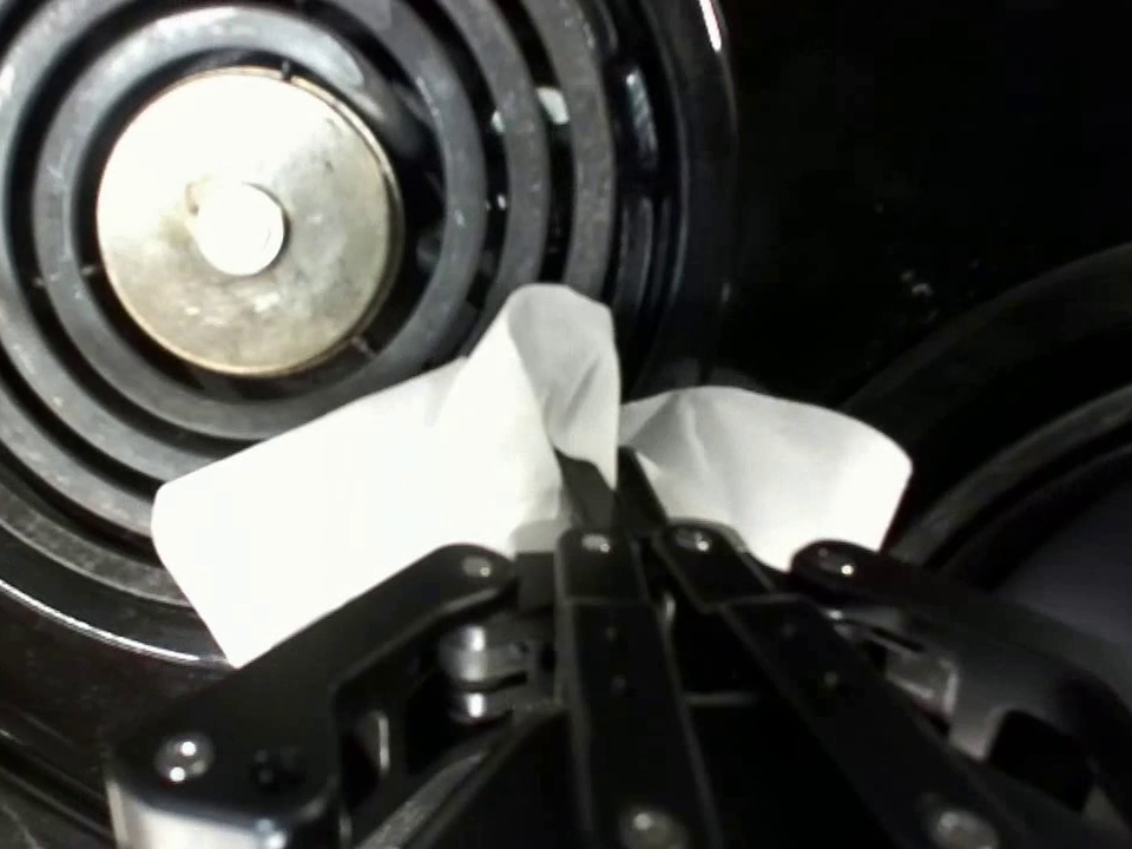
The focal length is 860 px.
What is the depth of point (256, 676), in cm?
9.7
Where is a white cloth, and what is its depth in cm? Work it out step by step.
Pixel: (393, 506)
Endpoints: (152, 517), (796, 402)
Apparent size = sqrt((796 - 152)**2 + (517 - 402)**2) = 654 px
True size ~ 12.8 cm
Depth = focal length * true size / apparent size = 860 * 12.8 / 654 = 16.8 cm
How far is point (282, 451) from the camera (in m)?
0.169
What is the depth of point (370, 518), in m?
0.172
